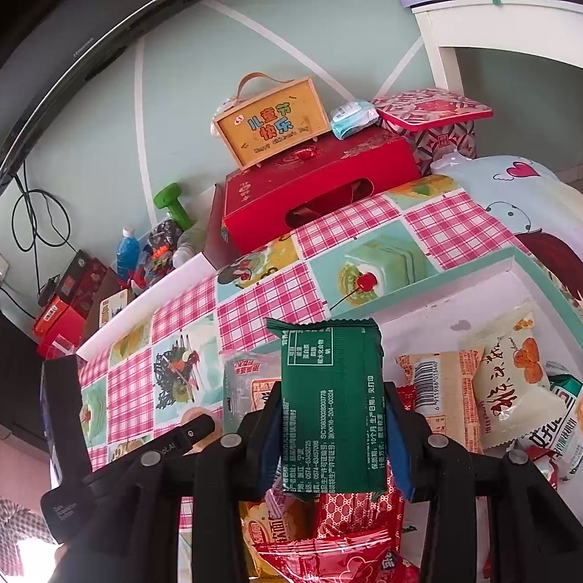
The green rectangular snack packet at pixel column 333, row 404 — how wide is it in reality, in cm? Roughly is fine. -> The green rectangular snack packet at pixel column 333, row 404 is roughly 4 centimeters across.
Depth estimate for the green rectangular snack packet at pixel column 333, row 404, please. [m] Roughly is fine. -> Along the camera's viewing axis, the green rectangular snack packet at pixel column 333, row 404 is 0.10 meters out.
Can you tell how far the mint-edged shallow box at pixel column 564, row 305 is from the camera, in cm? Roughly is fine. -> The range from the camera to the mint-edged shallow box at pixel column 564, row 305 is 16 centimeters.
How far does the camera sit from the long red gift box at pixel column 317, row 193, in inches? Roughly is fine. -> From the lens, the long red gift box at pixel column 317, row 193 is about 16 inches away.
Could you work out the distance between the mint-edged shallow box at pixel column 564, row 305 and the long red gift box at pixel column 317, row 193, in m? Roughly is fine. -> Between the mint-edged shallow box at pixel column 564, row 305 and the long red gift box at pixel column 317, row 193, the distance is 0.37 meters.
